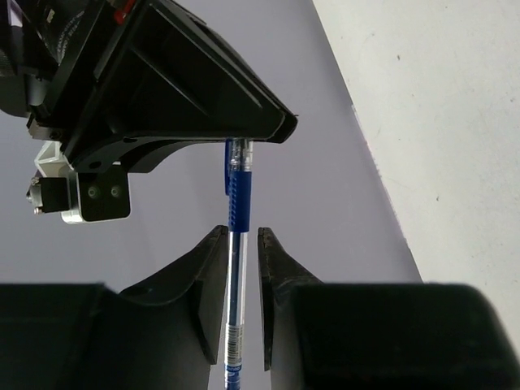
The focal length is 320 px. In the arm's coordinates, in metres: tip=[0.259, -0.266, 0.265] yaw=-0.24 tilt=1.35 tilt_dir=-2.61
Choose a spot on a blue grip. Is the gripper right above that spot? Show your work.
Blue grip: pixel (239, 178)
Going straight down, the gripper lands at: (242, 233)
Offset right in the image ≈ -0.024 m
Offset up in the image ≈ 0.003 m
Image right, in the arm's axes = (cos(yaw), sin(yaw)) = (cos(-0.24), sin(-0.24)) = (0.971, -0.238)
Image up, in the arm's axes = (-sin(yaw), cos(yaw)) = (0.238, 0.971)
Move = offset right × image right + offset up × image up = -0.024 × (0.971, -0.238) + 0.003 × (0.238, 0.971) = (-0.023, 0.009) m
New position = tip + move = (0.259, -0.266) + (-0.023, 0.009) = (0.236, -0.257) m
Distance to move = √((-0.023)² + 0.009²) = 0.025 m
Lined up (within 0.02 m)? 0.025 ≥ 0.02, so no
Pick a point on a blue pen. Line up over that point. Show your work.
Blue pen: pixel (239, 149)
Going straight down, the gripper lands at: (242, 233)
Offset right in the image ≈ -0.038 m
Offset up in the image ≈ 0.002 m
Image right, in the arm's axes = (cos(yaw), sin(yaw)) = (cos(-0.24), sin(-0.24)) = (0.971, -0.238)
Image up, in the arm's axes = (-sin(yaw), cos(yaw)) = (0.238, 0.971)
Move = offset right × image right + offset up × image up = -0.038 × (0.971, -0.238) + 0.002 × (0.238, 0.971) = (-0.036, 0.011) m
New position = tip + move = (0.259, -0.266) + (-0.036, 0.011) = (0.223, -0.255) m
Distance to move = √((-0.036)² + 0.011²) = 0.038 m
Lined up to begin with (within 0.02 m)? 0.038 ≥ 0.02, so no
